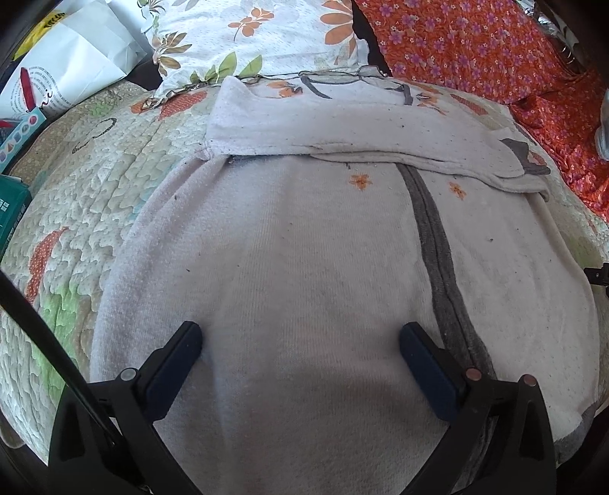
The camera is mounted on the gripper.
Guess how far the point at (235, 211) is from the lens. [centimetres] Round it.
15
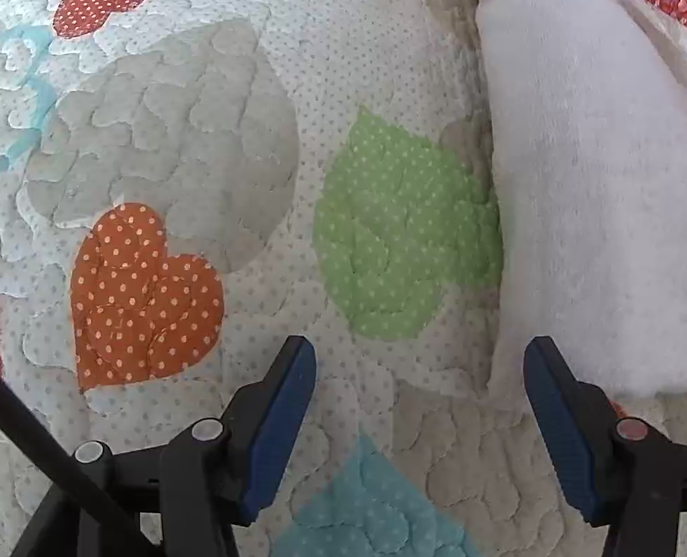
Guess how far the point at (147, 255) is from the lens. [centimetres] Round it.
13
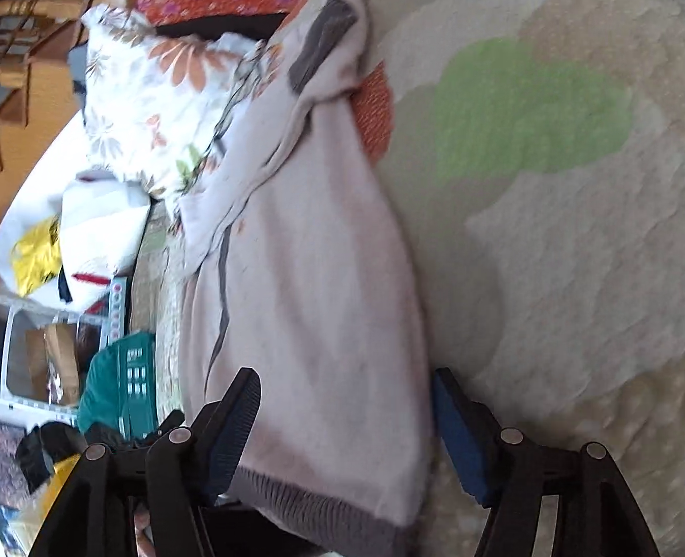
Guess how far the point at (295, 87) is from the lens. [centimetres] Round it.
20
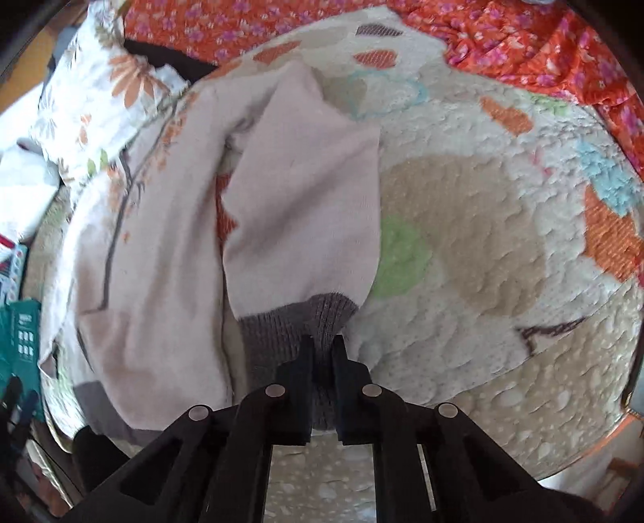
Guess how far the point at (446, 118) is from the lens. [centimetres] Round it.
16
